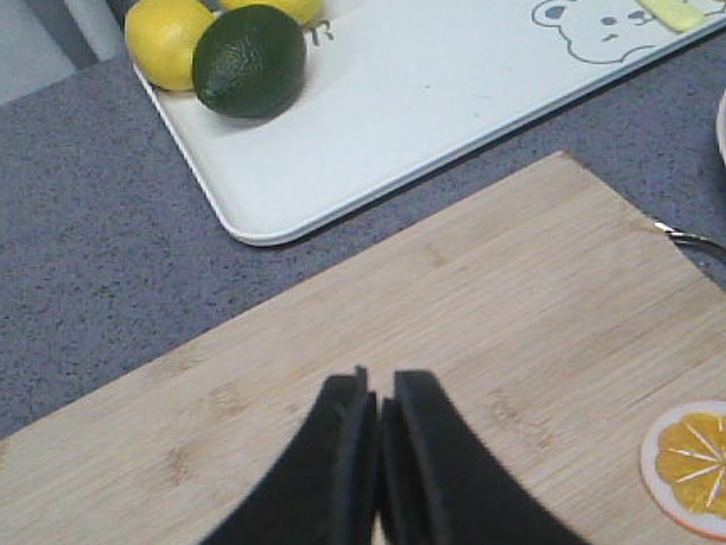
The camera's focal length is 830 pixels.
- Out of pixel (5, 184) and pixel (179, 365), which one is the farther away? Answer in a sentence.
- Pixel (5, 184), it's more distant.
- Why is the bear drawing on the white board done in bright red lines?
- It isn't red; the lines are dark.
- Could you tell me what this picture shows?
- A dark gripper reaches over a wooden board on a speckled grey surface, near a white tray or board holding yellow and dark green fruit-like items, with a round citrus-slice design at the lower right.
- Work out how far the wooden cutting board @ (514, 323) is from the camera's viewpoint. Answer in a sentence.
- It's about 15.0 inches away.
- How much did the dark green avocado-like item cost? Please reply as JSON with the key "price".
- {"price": "can't tell from the photo"}
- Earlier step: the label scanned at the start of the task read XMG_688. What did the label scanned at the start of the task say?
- The label read XMG_688.
- What distance is the tray @ (461, 51) from the camera at? Answer in a sentence.
- Its depth is about 21.9 inches.
